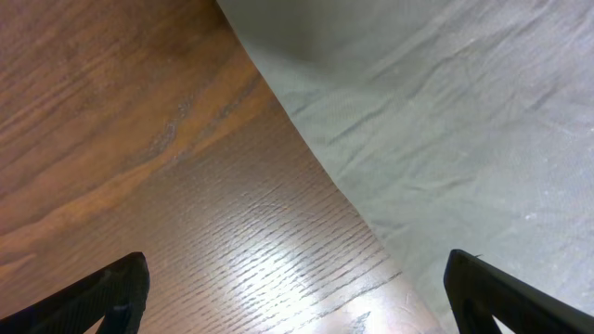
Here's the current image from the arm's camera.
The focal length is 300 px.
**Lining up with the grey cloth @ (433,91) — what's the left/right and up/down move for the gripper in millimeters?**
88 mm to the right, 35 mm up

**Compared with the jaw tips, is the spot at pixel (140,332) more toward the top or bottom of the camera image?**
bottom

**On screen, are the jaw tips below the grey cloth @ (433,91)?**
yes

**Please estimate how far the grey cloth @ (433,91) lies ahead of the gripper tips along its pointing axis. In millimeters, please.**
~123 mm

